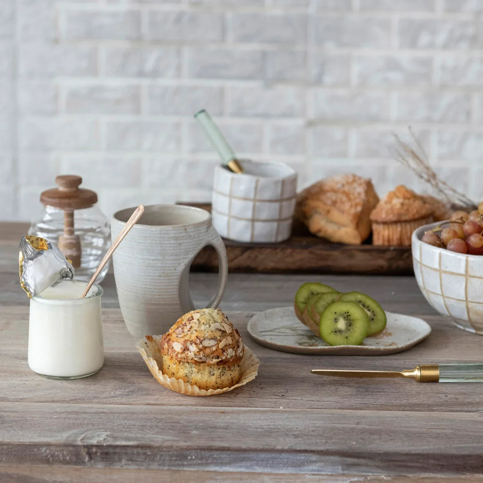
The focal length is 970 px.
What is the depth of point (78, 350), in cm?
86.4
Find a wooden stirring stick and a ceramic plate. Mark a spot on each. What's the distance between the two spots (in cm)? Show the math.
Wooden stirring stick: pixel (115, 245), depth: about 88.6 cm
Ceramic plate: pixel (308, 343), depth: about 95.6 cm
Gap across the image: about 20.4 cm
Depth gap = 95.6 - 88.6 = 7.0 cm
Straight-line distance = sqrt(gap across the image^2 + depth gap^2) = sqrt(20.4^2 + 7.0^2) = 21.6 cm
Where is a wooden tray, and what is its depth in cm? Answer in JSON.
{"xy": [306, 255], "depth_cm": 121.4}
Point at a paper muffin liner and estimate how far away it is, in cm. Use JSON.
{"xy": [179, 384], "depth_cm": 84.3}
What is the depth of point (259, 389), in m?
0.87
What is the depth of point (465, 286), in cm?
95.4
